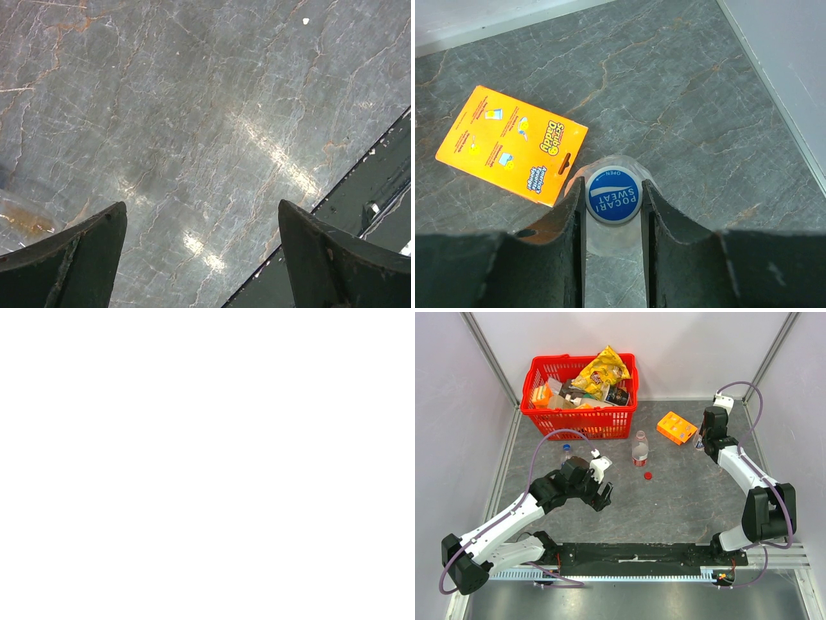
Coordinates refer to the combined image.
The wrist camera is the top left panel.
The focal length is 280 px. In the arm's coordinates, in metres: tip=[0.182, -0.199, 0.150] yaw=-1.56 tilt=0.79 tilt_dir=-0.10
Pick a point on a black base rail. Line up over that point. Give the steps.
Black base rail: at (373, 214)
Where the gripper would land: (188, 180)
Error right in the picture: about 0.212 m
Error up in the picture: about -0.043 m
Picture right, in the arm's axes = (cos(yaw), sin(yaw)) = (cos(-1.56), sin(-1.56)) = (0.011, -1.000)
Picture up, in the arm's axes = (-sin(yaw), cos(yaw)) = (1.000, 0.011)
Move = error right * picture right + error up * picture up = 0.212 * (0.011, -1.000) + (-0.043) * (1.000, 0.011) = (-0.041, -0.212) m
Target = tip + move = (0.182, -0.199) + (-0.041, -0.212) = (0.141, -0.411) m
Length of the move = sqrt((-0.041)^2 + (-0.212)^2) = 0.216 m
Lined up before moving (within 0.02 m)? 0.216 >= 0.02, so no
